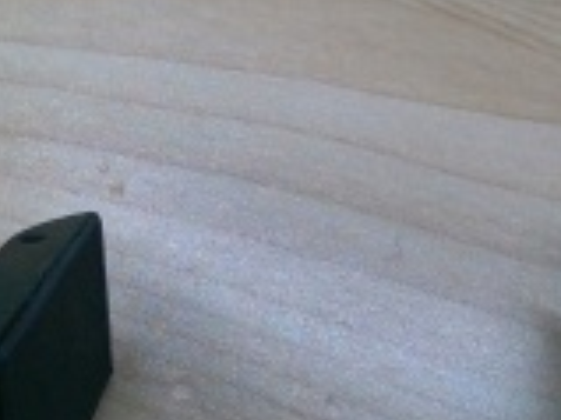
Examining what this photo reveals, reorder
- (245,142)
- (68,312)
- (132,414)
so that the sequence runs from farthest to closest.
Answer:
(245,142) > (132,414) > (68,312)

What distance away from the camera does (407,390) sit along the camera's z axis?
10.5cm

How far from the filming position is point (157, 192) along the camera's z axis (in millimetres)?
121

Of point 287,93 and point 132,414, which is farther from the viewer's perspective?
point 287,93

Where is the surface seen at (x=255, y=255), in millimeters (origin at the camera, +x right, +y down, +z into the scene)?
(-4, 7, 115)

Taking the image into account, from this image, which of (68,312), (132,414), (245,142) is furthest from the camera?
(245,142)

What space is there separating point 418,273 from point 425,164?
20mm

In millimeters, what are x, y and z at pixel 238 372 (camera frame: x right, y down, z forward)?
(-6, 23, 106)

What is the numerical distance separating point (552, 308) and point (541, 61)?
47mm

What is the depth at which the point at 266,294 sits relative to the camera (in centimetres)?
11.2

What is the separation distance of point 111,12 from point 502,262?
0.08 meters

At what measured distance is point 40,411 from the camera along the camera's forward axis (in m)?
0.07

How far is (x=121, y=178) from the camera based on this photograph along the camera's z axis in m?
0.12

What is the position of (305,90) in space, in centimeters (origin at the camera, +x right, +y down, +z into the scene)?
(0.4, -2.0, 13.1)

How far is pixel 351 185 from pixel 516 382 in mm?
39

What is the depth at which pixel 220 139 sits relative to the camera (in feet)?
0.41

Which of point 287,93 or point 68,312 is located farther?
point 287,93

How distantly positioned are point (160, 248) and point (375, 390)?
0.125 feet

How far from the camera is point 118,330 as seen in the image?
110mm

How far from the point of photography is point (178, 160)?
0.12 m

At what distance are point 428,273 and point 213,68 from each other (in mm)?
51

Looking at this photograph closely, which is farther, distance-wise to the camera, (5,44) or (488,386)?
(5,44)

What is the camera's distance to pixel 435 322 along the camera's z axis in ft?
0.36
